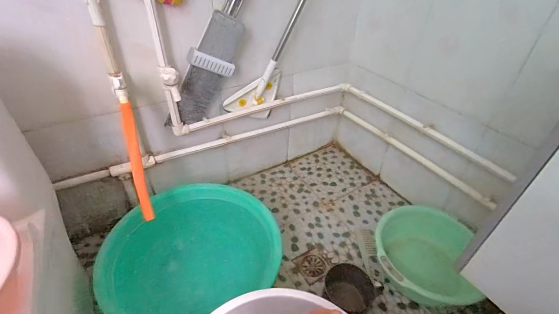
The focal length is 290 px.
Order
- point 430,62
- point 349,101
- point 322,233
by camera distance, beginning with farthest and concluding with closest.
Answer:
point 349,101 → point 322,233 → point 430,62

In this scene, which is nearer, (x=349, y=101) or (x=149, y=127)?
(x=149, y=127)

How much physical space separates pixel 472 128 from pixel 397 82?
12.62 inches

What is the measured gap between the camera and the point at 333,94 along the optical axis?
1298 mm

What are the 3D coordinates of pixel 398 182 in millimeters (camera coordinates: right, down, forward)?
(512, 108, 1249)

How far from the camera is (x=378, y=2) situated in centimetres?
106.5

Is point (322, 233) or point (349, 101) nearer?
point (322, 233)

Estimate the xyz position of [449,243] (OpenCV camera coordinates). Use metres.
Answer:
(0.590, 0.300, 1.009)

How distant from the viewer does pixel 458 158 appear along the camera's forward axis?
92.9 cm

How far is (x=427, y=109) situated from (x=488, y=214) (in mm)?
401

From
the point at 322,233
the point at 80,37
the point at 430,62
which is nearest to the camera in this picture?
the point at 80,37

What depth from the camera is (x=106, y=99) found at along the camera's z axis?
0.79 m

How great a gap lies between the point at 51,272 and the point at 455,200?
3.864 feet

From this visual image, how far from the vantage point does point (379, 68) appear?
117.1cm

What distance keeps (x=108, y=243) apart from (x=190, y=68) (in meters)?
0.53

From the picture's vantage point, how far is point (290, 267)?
3.090ft

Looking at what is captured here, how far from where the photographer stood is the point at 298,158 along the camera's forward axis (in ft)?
4.54

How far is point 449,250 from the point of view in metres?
1.01

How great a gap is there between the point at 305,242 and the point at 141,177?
1.957 feet

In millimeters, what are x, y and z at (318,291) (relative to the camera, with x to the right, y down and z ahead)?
(117, 402, 865)

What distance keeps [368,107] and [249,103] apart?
50.9 cm

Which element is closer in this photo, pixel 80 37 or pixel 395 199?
pixel 80 37

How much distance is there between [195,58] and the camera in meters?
0.83
